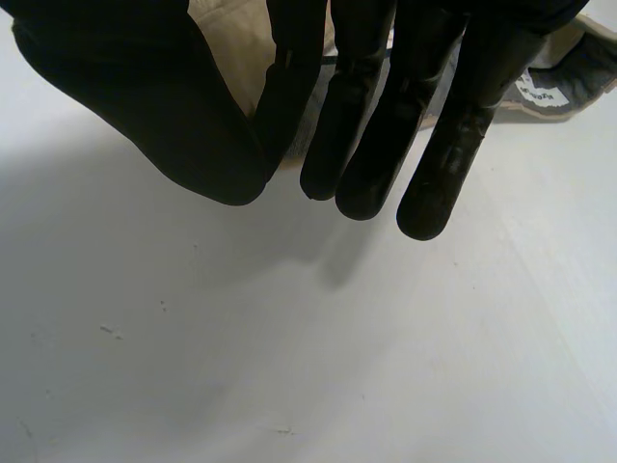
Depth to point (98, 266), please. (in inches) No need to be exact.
It's 5 in away.
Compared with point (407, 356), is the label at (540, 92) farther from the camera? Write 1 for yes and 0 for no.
1
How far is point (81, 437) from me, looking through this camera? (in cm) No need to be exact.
About 11 cm from the camera.
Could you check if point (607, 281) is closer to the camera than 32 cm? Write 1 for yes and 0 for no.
1
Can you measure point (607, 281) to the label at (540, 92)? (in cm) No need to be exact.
The distance is about 14 cm.
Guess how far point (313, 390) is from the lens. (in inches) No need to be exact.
Around 6 in.
